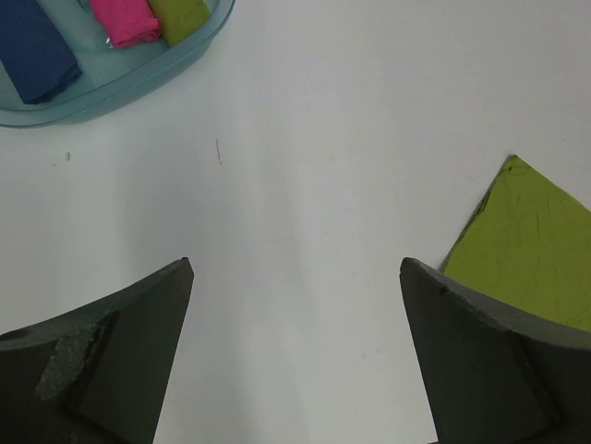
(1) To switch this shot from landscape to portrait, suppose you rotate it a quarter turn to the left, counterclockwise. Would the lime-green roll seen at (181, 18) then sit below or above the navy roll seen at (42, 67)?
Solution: Above.
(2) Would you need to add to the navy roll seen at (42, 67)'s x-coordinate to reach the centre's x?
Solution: Yes.
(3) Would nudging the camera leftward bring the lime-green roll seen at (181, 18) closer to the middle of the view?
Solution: Yes.
